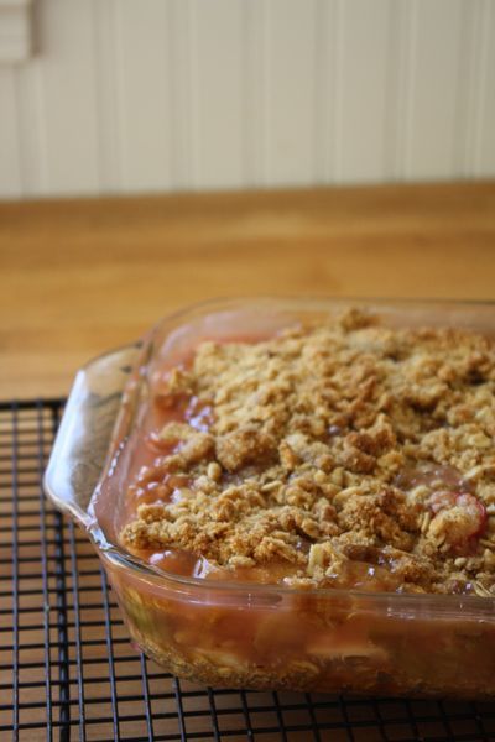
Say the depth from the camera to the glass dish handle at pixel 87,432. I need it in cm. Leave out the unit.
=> 77.1
